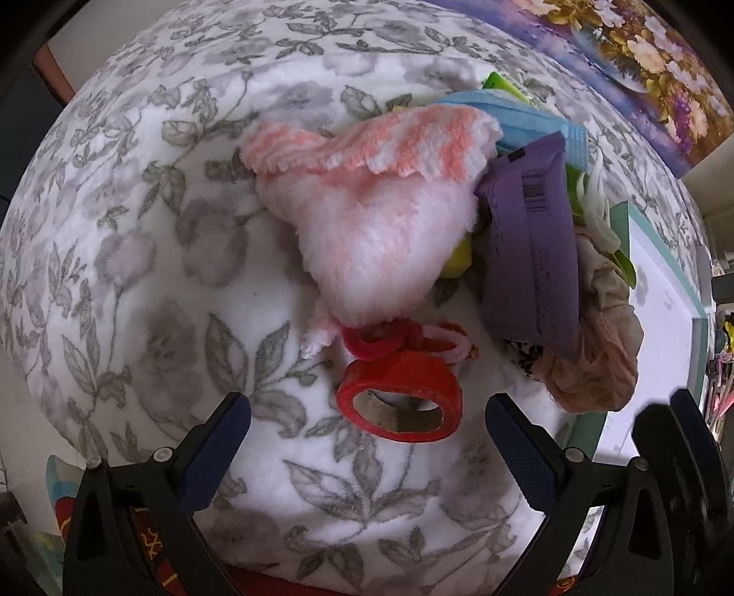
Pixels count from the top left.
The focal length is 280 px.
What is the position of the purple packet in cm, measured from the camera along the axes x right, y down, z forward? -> (7.4, -1.4, 10.9)
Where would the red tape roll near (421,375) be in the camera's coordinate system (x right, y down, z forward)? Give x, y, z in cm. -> (2.3, 2.5, 11.2)
